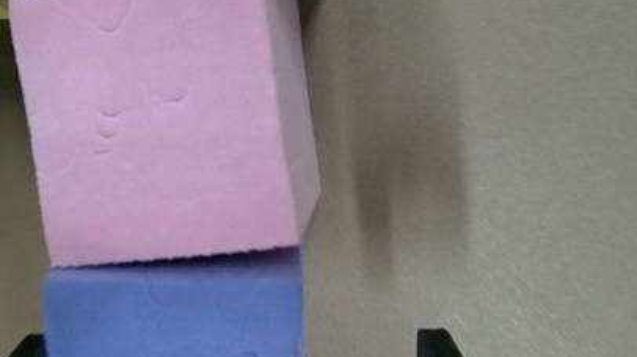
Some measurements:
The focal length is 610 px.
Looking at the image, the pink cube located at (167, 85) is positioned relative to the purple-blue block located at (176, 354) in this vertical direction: up.
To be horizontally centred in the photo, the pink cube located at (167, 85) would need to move right.
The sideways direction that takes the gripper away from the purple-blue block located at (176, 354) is right.
